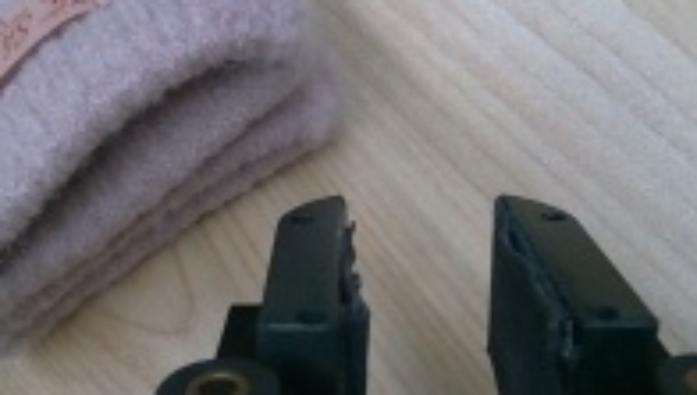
Let me know the depth of the spot at pixel <286, 23>.
1. 0.173 m 2. 0.114 m
=> 2
Is the spot at pixel <599, 343> nearer the camera than the spot at pixel <414, 12> is?
1. Yes 2. No
=> 1
Which has the larger depth value, the spot at pixel <517, 215> or the spot at pixel <609, 371>?
1. the spot at pixel <517, 215> 2. the spot at pixel <609, 371>
=> 1
Give me the range from the camera to the spot at pixel <691, 357>.
1. 0.128 m 2. 0.072 m 3. 0.229 m
=> 2
How far away from the viewer does the spot at pixel <311, 311> sit?
1. 0.042 m 2. 0.075 m
=> 2
